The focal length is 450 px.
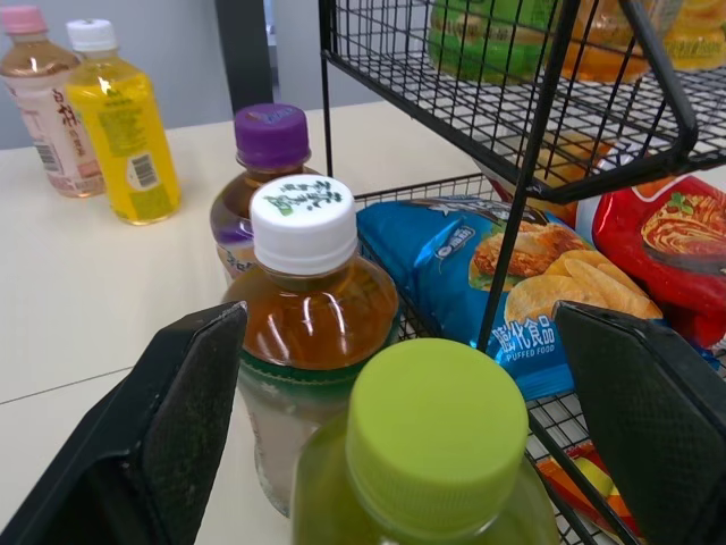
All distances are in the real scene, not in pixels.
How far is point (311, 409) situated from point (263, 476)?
0.08 metres

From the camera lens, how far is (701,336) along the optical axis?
204mm

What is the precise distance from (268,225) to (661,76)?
0.09m

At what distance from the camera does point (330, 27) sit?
245 millimetres

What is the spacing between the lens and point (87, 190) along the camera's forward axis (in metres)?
0.42

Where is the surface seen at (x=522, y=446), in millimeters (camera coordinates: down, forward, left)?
(27, 68, -24)

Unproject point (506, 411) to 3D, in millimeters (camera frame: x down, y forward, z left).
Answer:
(23, 72, -23)

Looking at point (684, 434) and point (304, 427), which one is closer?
point (684, 434)

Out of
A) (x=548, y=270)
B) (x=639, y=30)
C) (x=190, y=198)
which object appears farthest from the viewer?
(x=190, y=198)

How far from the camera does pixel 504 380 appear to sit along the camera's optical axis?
0.253 feet

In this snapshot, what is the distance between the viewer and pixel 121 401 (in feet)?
0.20

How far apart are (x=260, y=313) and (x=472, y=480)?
87mm

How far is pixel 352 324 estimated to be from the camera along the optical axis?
0.14m

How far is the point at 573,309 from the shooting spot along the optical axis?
0.09 m

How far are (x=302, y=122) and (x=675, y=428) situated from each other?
6.12 inches

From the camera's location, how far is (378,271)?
0.509 ft

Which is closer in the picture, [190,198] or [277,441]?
[277,441]

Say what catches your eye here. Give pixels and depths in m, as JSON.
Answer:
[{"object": "green-capped bottle", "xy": [437, 436], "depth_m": 0.069}]
